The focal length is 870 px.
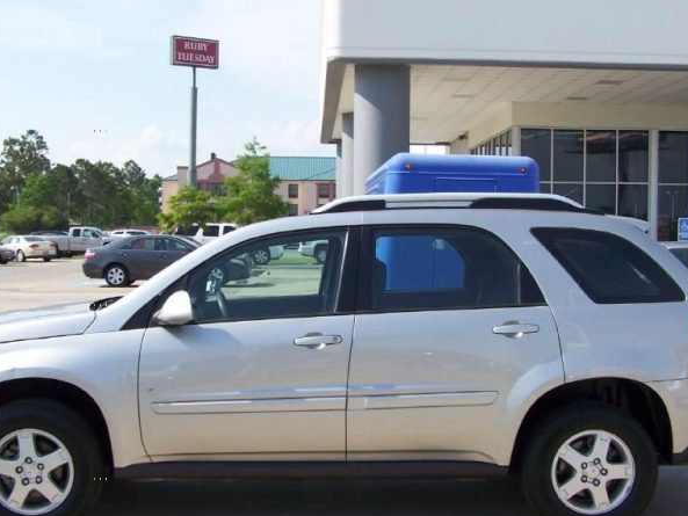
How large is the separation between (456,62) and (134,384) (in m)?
13.3

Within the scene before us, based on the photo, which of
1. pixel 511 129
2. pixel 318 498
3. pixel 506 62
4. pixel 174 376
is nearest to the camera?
pixel 174 376

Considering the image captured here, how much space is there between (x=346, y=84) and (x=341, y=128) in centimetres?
966

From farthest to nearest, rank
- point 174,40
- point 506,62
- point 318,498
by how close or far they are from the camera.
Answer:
point 174,40 > point 506,62 > point 318,498

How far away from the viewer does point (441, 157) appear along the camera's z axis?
853cm

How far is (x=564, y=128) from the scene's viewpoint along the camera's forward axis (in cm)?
2311

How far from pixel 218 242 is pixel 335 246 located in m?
0.70

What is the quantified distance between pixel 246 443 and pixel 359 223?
1432 mm

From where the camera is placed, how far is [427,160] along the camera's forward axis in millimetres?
8389

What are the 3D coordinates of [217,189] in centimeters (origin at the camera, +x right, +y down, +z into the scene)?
(-820, -444, 5616)

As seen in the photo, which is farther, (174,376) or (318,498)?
(318,498)

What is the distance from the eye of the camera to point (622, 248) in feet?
17.3

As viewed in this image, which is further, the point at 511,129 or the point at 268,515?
the point at 511,129

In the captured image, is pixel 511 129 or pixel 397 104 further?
pixel 511 129

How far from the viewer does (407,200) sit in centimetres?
531

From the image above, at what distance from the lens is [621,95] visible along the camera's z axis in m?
21.1

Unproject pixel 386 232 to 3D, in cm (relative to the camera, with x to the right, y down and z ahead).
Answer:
(26, -15, 518)

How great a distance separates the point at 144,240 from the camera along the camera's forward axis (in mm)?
24555

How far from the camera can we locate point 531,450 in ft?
16.2

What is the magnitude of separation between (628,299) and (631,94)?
17.2m

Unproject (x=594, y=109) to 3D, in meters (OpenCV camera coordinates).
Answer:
(6.59, -3.91, 22.96)

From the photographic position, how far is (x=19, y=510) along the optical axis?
4.86 meters

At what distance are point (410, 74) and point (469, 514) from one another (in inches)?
533
